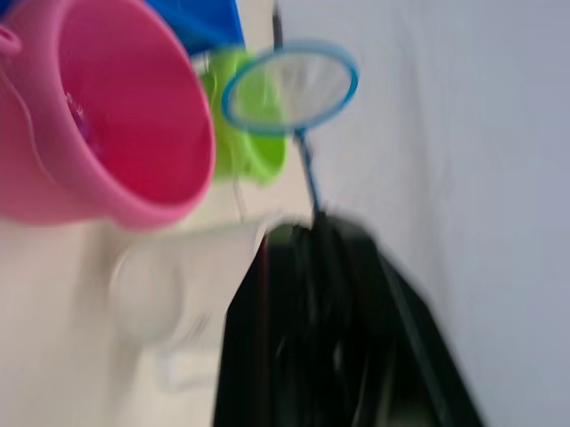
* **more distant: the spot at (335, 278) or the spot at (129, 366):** the spot at (129, 366)
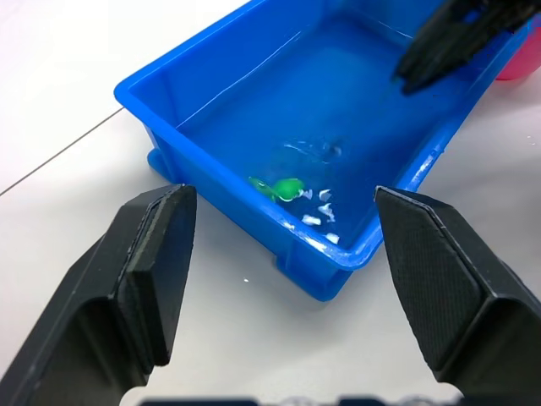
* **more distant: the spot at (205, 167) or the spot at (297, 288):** the spot at (297, 288)
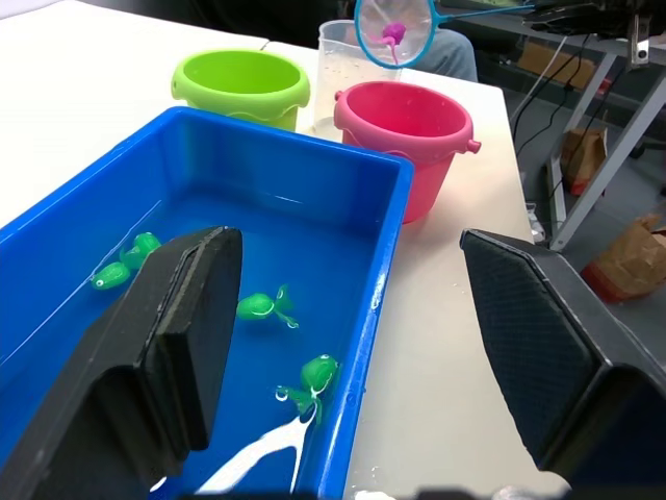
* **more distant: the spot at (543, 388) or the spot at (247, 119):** the spot at (247, 119)
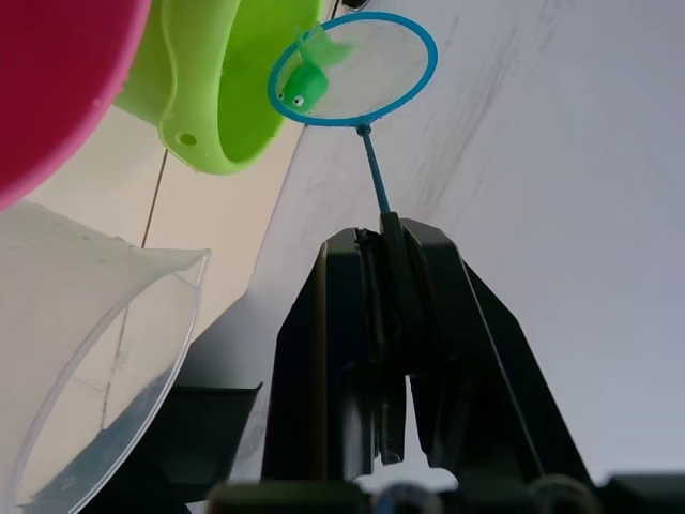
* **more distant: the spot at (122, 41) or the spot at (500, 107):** the spot at (500, 107)
